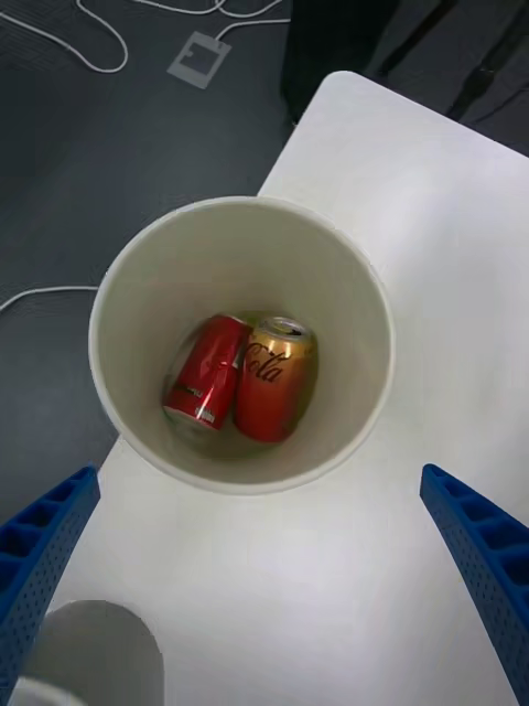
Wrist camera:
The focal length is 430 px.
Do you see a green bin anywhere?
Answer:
no
Point to a can.
Answer:
(274,375)
Now determine: the point at (155,502) or the point at (373,415), which is farther from the camera?
Answer:
the point at (155,502)
Which is the far one, the point at (256,491) or the point at (355,52)?
Answer:
the point at (355,52)
